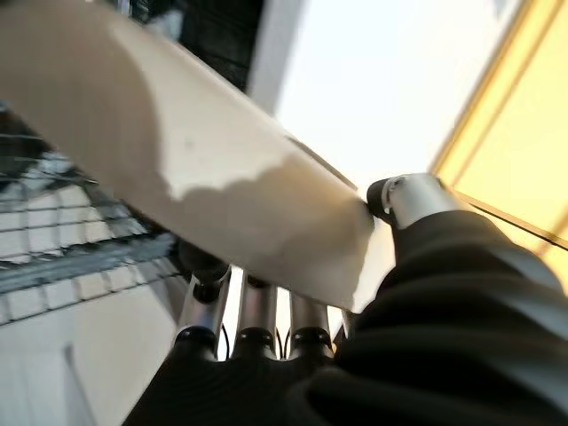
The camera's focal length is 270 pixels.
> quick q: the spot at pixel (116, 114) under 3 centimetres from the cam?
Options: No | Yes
No
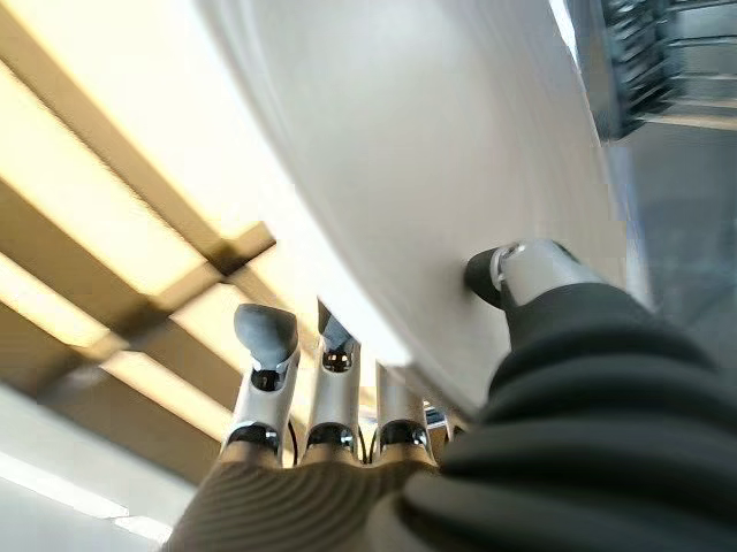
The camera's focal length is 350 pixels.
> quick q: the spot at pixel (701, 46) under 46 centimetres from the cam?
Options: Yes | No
Yes
